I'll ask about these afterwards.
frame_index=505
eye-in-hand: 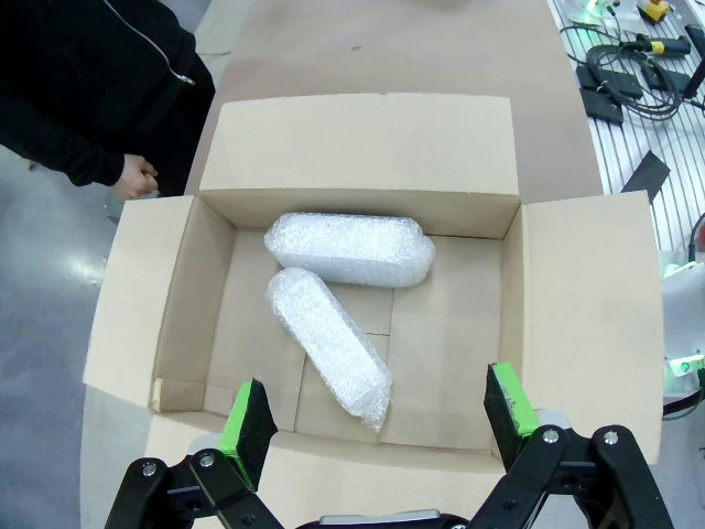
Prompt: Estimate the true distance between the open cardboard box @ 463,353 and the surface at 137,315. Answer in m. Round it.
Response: 0.36 m

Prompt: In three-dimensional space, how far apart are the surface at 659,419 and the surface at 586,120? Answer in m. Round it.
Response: 0.43 m

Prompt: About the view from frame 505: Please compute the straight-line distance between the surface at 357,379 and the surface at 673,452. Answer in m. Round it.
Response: 0.55 m

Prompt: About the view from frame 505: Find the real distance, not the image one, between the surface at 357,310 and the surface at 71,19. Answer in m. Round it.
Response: 0.63 m

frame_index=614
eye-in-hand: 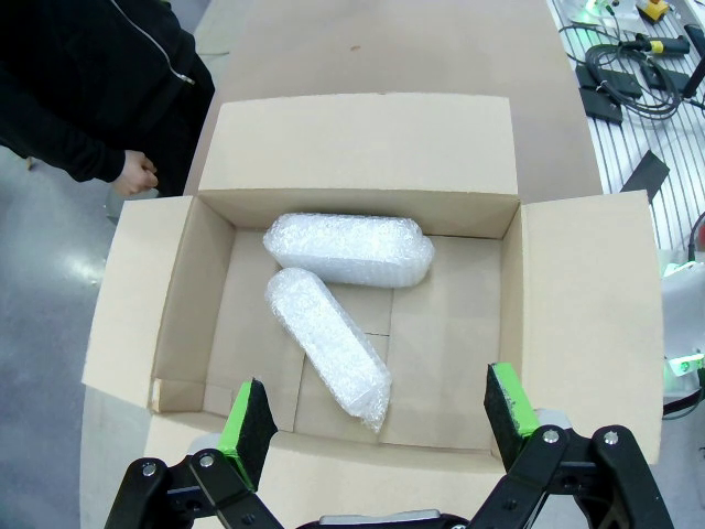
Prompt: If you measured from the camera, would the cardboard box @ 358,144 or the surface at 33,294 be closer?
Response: The cardboard box @ 358,144

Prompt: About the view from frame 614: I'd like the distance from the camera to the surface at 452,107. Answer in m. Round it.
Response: 0.39 m

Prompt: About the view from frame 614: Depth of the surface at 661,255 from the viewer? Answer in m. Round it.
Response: 0.53 m

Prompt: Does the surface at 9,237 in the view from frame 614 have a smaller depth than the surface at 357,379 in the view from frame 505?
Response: No

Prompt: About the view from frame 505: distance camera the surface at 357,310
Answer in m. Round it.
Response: 0.46 m

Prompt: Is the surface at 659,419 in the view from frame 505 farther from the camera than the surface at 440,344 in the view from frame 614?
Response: No

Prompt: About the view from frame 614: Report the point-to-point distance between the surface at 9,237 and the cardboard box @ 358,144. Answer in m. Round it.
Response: 2.71 m

